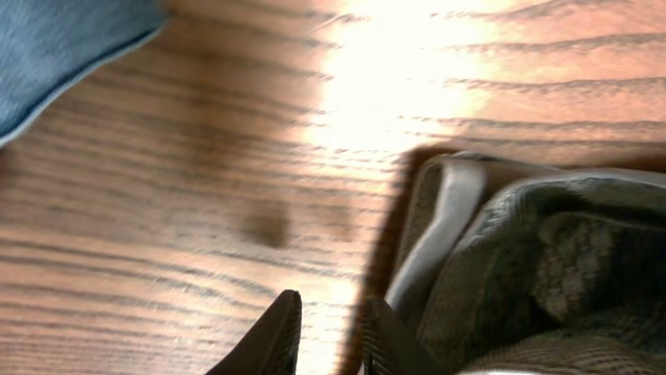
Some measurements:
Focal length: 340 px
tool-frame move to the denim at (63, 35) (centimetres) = left: 6.2; up: 7.0; forward: 1.5
